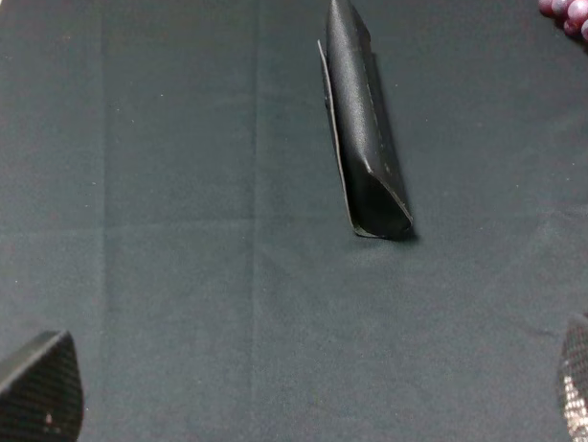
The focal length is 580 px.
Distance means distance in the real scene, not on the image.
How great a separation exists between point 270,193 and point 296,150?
4.3 cm

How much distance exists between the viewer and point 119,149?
436 millimetres

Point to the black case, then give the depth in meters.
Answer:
(363,134), 0.370 meters

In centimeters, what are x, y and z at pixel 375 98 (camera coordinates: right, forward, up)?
(5.9, 42.2, 8.9)

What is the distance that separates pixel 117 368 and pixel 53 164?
0.543ft

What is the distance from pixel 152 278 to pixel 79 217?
0.239 ft

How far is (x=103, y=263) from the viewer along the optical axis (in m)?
0.389

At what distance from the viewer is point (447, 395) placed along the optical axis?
1.138ft

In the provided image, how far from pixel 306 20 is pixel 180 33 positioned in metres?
0.110

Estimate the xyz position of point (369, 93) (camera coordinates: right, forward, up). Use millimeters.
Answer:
(51, 400, 87)

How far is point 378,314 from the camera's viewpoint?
0.373 m

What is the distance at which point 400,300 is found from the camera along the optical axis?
0.377 meters

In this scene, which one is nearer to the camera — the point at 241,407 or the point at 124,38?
the point at 241,407

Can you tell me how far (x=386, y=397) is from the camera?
1.138 feet

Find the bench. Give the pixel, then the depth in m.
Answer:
(156, 229), 0.402 m

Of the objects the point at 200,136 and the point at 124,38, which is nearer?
the point at 200,136

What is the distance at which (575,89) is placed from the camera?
0.464 m

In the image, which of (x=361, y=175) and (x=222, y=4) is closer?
(x=361, y=175)

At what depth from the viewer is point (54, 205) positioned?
0.411 m
